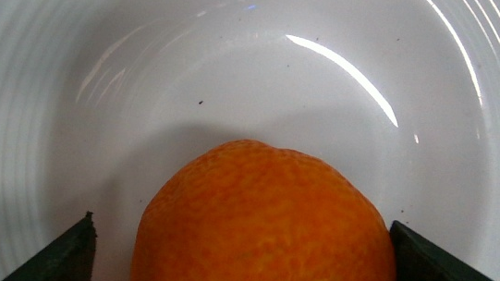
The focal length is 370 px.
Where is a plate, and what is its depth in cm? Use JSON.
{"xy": [30, 105], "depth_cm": 10.6}
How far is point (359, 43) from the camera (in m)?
0.149
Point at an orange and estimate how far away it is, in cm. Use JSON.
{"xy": [265, 259], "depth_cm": 7.7}
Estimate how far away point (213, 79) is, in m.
0.141
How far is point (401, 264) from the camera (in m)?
0.093
